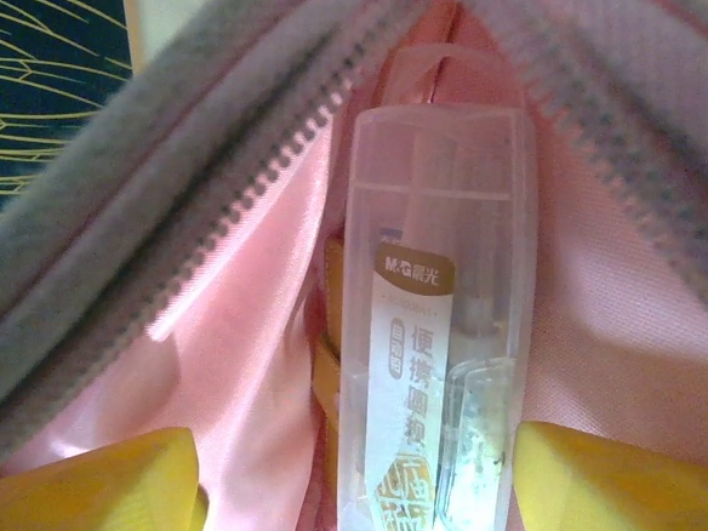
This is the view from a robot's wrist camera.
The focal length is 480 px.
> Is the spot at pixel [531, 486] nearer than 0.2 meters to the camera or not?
yes
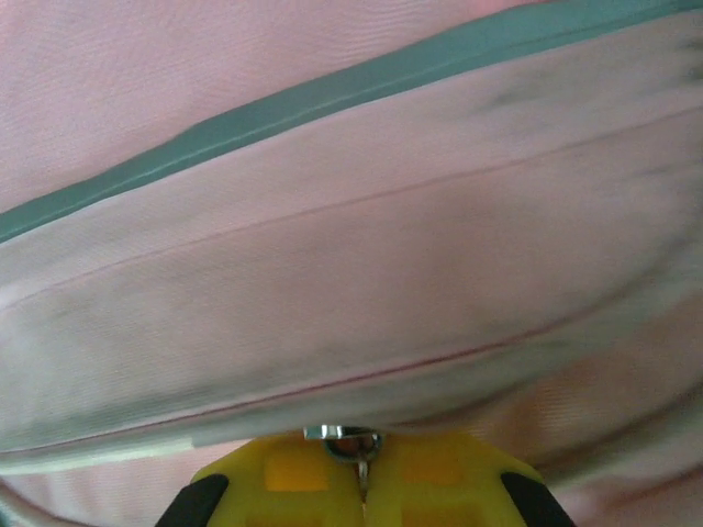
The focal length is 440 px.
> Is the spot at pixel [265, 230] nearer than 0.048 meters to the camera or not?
no
